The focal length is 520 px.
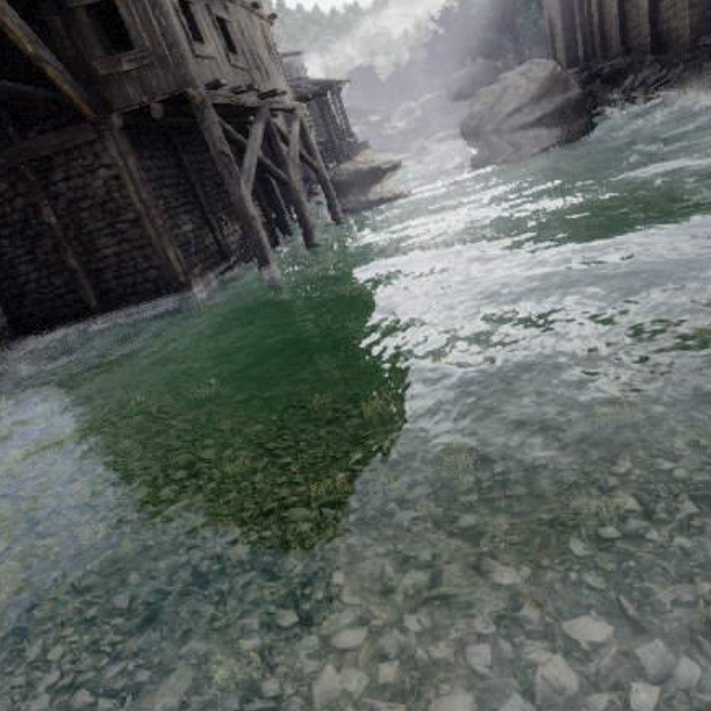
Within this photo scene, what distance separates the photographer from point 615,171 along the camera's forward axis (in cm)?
1465

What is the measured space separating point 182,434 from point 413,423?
3.28 m

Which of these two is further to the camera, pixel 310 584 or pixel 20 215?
pixel 20 215

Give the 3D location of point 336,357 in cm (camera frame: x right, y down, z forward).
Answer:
(-27, 6, 819)

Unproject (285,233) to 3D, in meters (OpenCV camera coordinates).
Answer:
(-2.76, -4.88, 21.91)

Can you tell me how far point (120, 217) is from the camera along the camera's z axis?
536 inches

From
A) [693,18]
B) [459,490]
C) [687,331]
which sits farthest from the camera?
[693,18]

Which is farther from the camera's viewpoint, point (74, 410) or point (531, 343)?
point (74, 410)

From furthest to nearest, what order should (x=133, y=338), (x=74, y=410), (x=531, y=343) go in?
(x=133, y=338) → (x=74, y=410) → (x=531, y=343)

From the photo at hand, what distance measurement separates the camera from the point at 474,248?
1206 centimetres

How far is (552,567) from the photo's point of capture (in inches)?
133

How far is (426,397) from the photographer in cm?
615

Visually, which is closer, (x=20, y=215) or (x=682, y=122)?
(x=20, y=215)

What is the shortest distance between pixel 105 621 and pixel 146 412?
436cm

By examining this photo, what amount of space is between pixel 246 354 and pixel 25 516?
14.0ft

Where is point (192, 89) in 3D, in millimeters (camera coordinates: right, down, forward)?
(-3569, -5856, 12326)

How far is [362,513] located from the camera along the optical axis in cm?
446

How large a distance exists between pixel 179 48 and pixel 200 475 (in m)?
10.4

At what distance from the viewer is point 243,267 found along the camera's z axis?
17467mm

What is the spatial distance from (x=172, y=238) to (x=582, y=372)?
1132 centimetres

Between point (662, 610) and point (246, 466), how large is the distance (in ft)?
14.0

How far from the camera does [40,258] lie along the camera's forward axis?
14343 mm

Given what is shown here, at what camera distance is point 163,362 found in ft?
34.0
